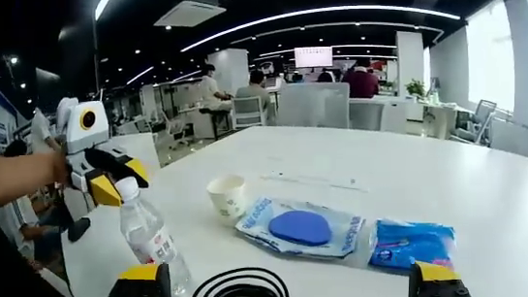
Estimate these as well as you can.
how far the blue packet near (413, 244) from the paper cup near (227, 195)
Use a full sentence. A string stretched from the blue packet to the paper cup would measure 32.0 cm.
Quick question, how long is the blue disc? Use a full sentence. At full length, the blue disc measures close to 11.3 cm.
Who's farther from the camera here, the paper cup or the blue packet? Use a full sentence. Of the two, the paper cup and the blue packet, the farther is the paper cup.
